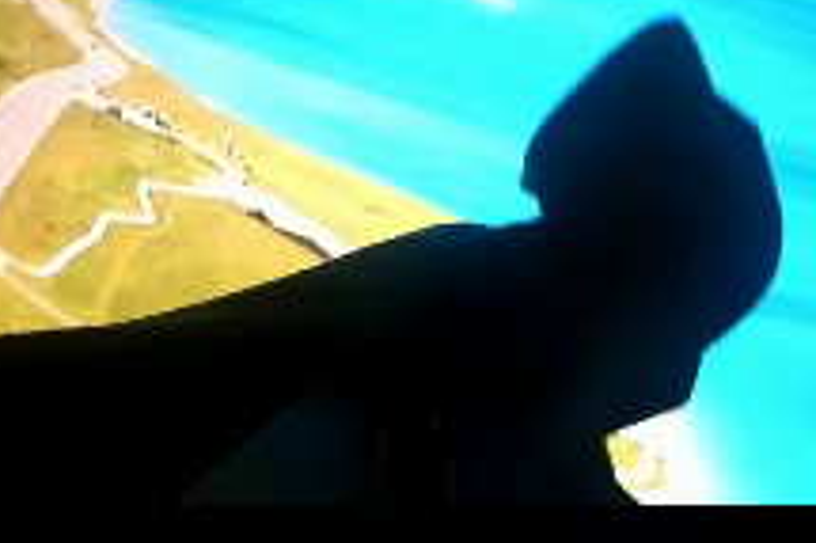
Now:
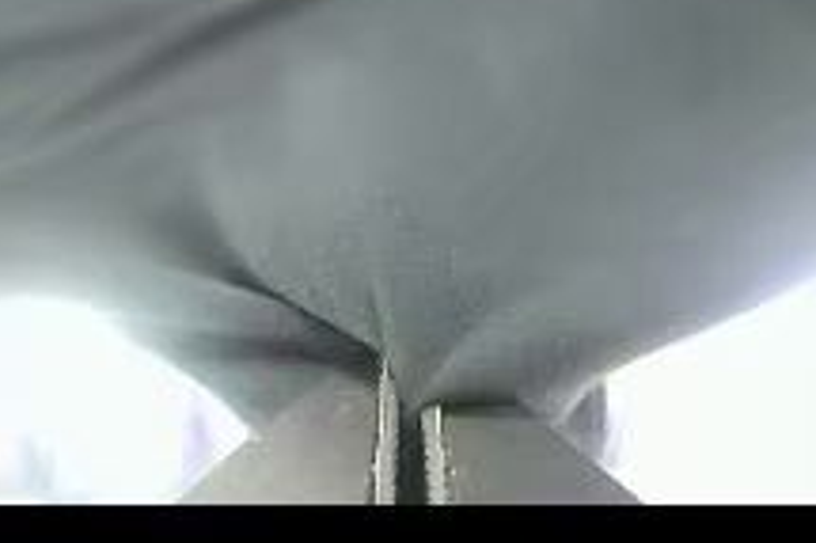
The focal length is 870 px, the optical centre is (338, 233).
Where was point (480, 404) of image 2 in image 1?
on the gripper
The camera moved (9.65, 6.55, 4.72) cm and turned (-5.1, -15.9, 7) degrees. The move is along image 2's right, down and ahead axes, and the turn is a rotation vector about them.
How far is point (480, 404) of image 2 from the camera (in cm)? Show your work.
Match in image 1: it moves with the camera, so can't triangulate
Estimated depth: about 13.1 cm
